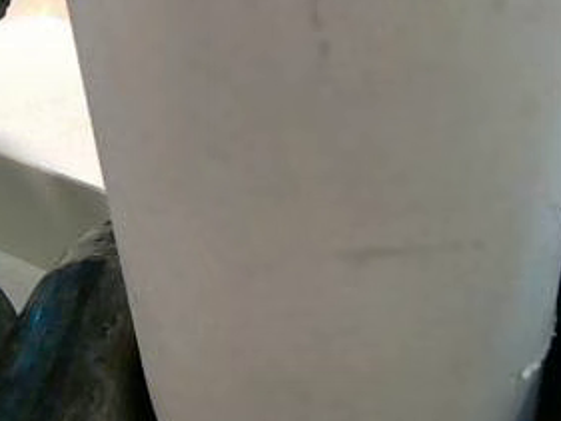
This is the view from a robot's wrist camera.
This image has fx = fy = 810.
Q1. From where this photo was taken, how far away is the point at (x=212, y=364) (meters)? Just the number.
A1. 0.058

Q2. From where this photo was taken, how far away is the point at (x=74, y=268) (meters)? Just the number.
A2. 0.073

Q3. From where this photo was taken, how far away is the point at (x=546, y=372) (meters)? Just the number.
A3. 0.069

